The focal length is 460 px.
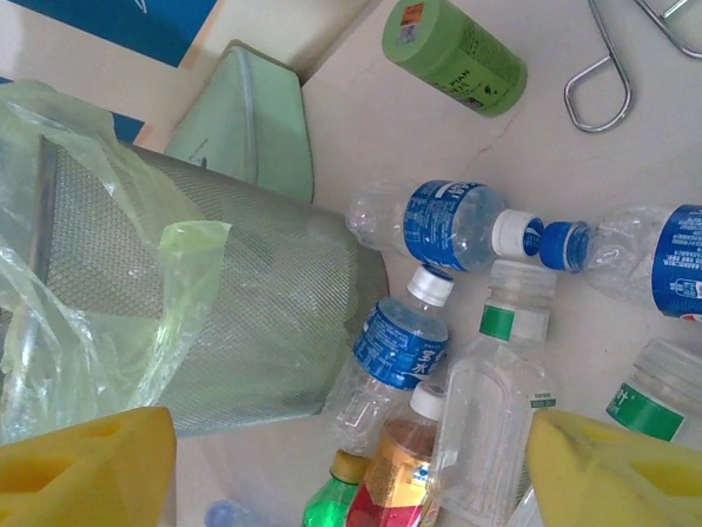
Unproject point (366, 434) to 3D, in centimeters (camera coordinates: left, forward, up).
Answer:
(-1.2, 36.0, -13.3)

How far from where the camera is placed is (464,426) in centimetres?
28.9

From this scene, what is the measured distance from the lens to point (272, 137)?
517 millimetres

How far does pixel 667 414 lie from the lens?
22.1 centimetres

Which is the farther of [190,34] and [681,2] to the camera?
[190,34]

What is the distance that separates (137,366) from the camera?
0.25m

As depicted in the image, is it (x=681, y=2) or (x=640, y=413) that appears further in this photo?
(x=681, y=2)

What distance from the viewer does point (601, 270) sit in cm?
24.9

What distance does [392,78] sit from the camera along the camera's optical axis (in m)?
0.47

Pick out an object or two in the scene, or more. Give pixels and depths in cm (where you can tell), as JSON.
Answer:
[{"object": "clear flask", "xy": [495, 435]}, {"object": "cylinder", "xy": [454, 52], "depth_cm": 29.9}]

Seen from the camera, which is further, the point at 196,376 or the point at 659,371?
the point at 196,376

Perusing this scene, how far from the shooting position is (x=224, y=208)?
346 mm

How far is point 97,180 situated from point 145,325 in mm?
87

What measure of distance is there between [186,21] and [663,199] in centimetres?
52.0

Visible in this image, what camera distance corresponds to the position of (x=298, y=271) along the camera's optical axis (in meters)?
0.36

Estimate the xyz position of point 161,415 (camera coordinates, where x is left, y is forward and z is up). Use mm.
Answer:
(37, 89, -29)

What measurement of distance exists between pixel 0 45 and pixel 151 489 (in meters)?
0.65

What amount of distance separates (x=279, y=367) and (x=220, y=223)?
11.5 cm
